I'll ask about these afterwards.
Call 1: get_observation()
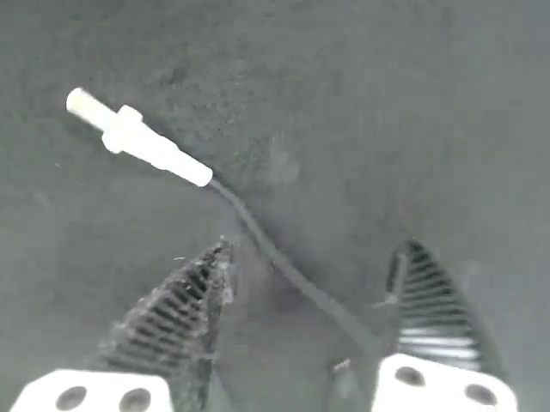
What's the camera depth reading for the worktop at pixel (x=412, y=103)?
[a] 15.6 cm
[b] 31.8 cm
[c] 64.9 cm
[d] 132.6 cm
a
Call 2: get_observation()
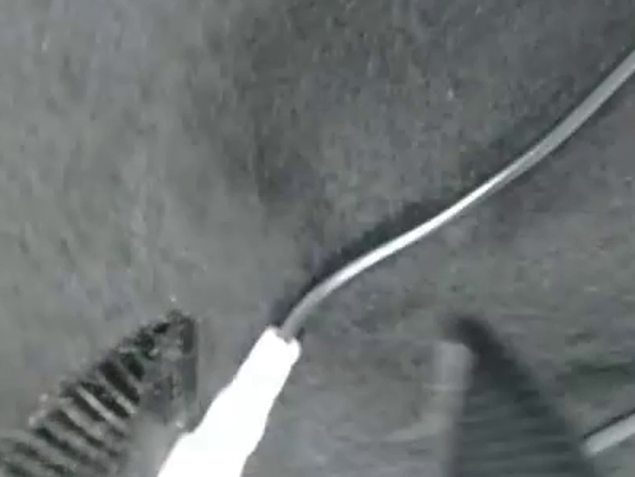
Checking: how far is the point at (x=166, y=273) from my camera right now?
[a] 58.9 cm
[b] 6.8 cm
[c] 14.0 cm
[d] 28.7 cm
c
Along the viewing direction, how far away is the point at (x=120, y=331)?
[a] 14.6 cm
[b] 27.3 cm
a
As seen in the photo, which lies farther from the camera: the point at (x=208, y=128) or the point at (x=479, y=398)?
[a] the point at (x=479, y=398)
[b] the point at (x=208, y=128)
b
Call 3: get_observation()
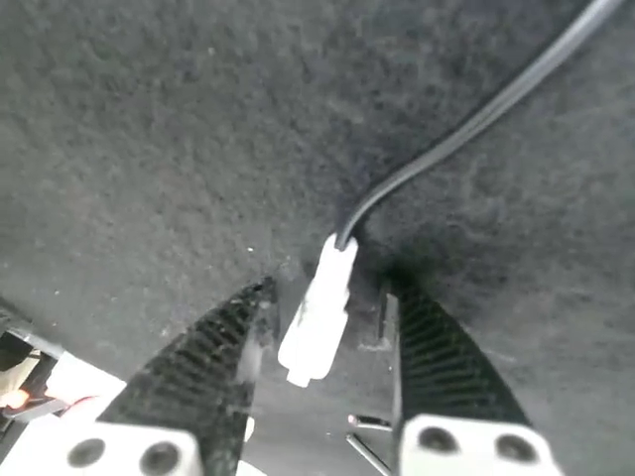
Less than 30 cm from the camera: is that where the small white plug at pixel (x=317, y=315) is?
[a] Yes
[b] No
a
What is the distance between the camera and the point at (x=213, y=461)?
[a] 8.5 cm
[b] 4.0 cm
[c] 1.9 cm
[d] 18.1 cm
a
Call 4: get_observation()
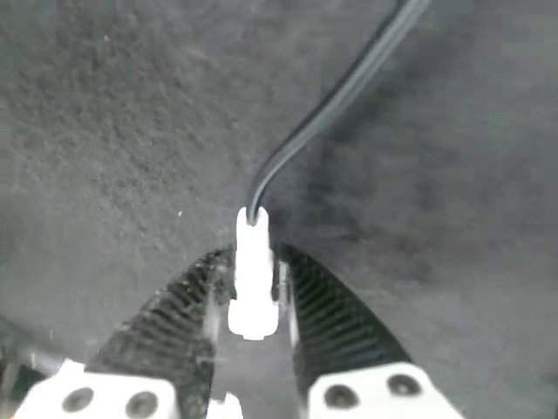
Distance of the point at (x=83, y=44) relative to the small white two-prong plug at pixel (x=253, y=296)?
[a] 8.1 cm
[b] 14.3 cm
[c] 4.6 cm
a
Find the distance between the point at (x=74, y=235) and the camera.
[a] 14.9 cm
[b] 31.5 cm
a
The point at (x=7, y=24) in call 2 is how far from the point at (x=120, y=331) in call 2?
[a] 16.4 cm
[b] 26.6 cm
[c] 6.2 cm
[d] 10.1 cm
c
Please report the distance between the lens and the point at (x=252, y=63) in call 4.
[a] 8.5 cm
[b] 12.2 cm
a
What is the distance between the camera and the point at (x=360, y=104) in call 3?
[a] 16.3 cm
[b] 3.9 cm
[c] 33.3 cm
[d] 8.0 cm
d
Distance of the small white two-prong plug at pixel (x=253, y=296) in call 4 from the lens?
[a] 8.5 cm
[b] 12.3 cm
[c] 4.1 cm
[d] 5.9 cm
b
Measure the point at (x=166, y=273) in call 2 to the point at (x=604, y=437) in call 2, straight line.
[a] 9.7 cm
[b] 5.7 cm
a
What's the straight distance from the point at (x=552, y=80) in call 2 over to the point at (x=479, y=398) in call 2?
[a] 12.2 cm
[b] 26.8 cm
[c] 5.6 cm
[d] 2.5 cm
c
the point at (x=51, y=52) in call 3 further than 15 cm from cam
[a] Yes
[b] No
b
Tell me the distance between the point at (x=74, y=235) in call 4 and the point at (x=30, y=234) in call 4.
2.1 cm
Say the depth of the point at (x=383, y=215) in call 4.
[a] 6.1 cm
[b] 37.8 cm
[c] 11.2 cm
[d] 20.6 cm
c
